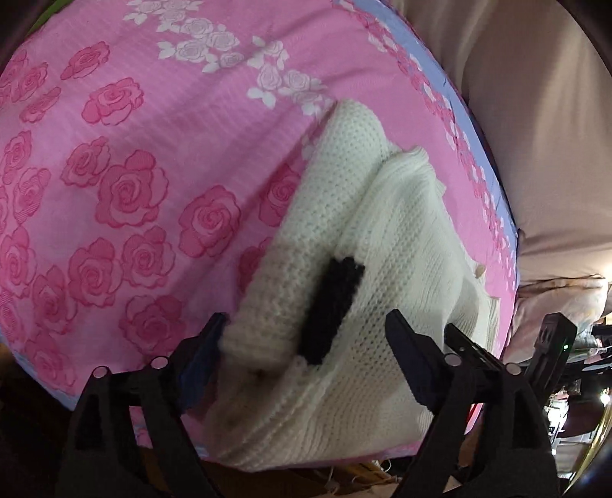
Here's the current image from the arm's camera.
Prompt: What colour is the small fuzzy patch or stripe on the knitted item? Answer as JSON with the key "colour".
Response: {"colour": "black"}

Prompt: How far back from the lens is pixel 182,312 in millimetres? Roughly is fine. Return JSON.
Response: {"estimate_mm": 109}

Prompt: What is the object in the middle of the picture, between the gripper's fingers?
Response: A folded knitted garment

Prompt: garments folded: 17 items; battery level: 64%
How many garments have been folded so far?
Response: 17 items

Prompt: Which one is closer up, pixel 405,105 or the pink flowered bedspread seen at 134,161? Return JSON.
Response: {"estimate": "pink flowered bedspread seen at 134,161"}

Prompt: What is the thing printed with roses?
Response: It is a bedspread or similar bed covering.

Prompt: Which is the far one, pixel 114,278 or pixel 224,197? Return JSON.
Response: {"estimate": "pixel 224,197"}

